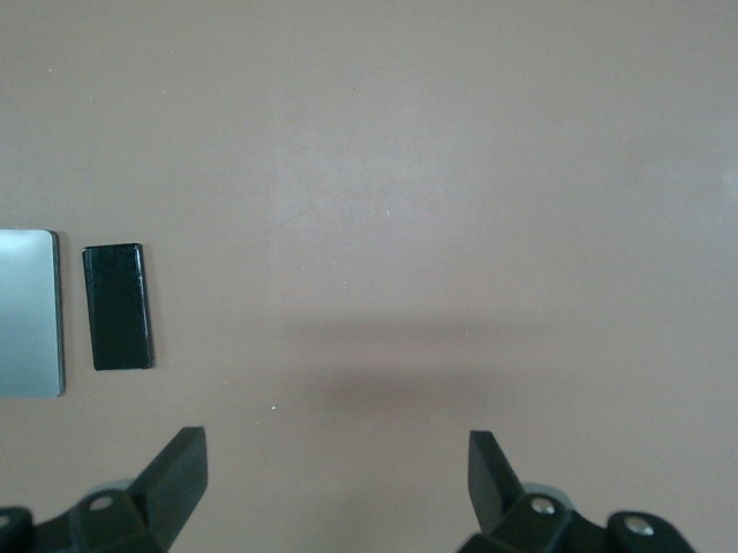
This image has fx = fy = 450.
camera range to the point at (709, 199) = 53.8 centimetres.
the point at (181, 198) depth = 54.7 centimetres.
distance from camera to the point at (330, 110) = 53.5 centimetres.
straight-line distance the point at (601, 394) to the point at (181, 198) = 57.8 centimetres.
dist the point at (466, 368) to the point at (426, 427) = 9.3 centimetres.
depth reading for the point at (426, 427) = 56.6 centimetres.
the point at (466, 368) z-depth = 55.9 centimetres.
the point at (330, 110) ↔ the point at (709, 199) distance = 47.4 centimetres.
